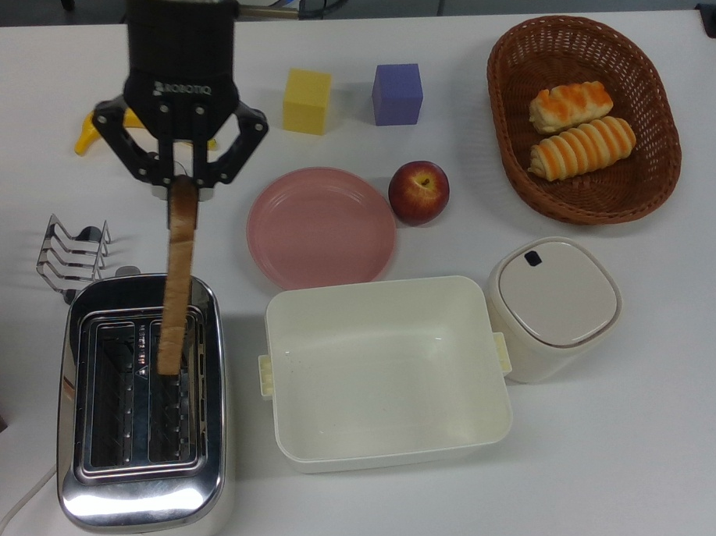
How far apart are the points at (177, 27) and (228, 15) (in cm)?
3.7
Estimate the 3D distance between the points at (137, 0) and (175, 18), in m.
0.036
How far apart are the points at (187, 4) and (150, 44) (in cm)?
5.0
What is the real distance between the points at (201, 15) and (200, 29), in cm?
0.8
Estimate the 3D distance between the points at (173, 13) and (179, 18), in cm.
0.4
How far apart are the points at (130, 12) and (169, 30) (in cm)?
3.4
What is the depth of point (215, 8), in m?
0.466
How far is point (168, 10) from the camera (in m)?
0.447
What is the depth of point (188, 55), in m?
0.463
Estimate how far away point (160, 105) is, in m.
0.494
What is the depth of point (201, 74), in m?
0.472
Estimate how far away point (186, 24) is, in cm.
45.3
